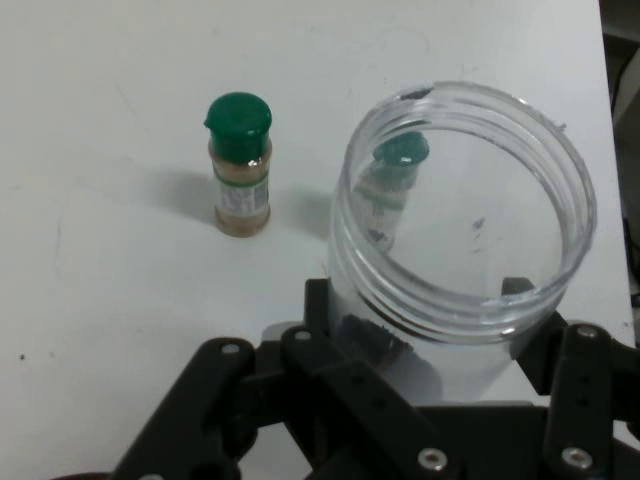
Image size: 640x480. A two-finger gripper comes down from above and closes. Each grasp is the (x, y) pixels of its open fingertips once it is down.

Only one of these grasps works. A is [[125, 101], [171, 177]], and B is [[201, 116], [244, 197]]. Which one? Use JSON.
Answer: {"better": "B", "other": "misses"}

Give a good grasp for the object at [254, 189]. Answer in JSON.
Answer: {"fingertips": [[188, 150], [288, 151]]}

